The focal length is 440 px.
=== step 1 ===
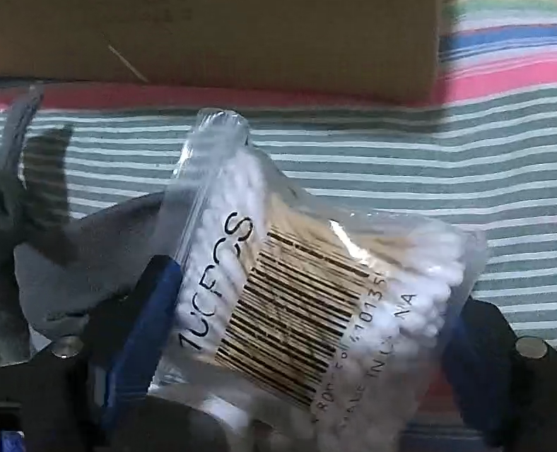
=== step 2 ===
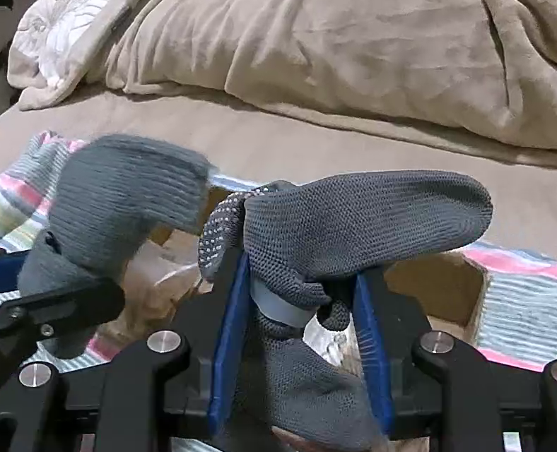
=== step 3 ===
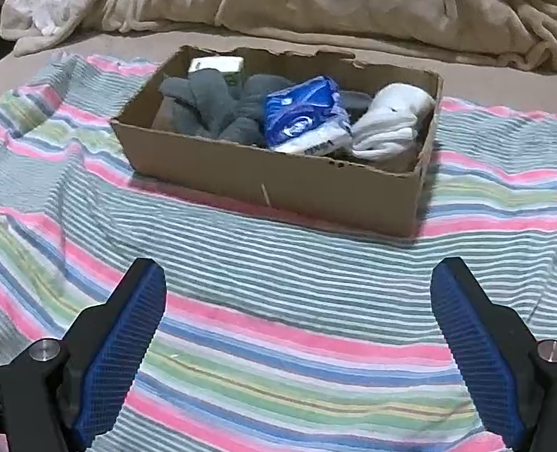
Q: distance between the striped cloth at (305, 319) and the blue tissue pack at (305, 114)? It comes to 14.2 cm.
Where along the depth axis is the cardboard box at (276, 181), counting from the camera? It's roughly 30.8 cm from the lens.
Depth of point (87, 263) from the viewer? The camera is 33.7 cm from point (87, 263).
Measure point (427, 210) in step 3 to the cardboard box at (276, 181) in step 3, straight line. 11.3 cm
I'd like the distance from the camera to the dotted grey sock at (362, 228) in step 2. I'd estimate 11.5 cm.
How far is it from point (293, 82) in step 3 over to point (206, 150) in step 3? Roughly 11.9 cm in a straight line.
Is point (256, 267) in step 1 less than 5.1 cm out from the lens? No.
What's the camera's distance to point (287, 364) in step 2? Approximately 12.4 cm.
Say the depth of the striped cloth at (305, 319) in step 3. About 28.3 cm from the camera.
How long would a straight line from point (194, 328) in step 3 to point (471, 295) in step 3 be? It's about 23.5 cm.
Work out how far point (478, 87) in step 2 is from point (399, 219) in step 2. My estimate is 31.7 cm.
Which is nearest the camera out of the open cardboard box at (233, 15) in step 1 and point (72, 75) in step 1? The nearer one is the open cardboard box at (233, 15) in step 1.
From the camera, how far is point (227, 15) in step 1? Somewhere near 10.9 cm.
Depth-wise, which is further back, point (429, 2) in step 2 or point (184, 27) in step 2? Point (184, 27) in step 2, it's more distant.
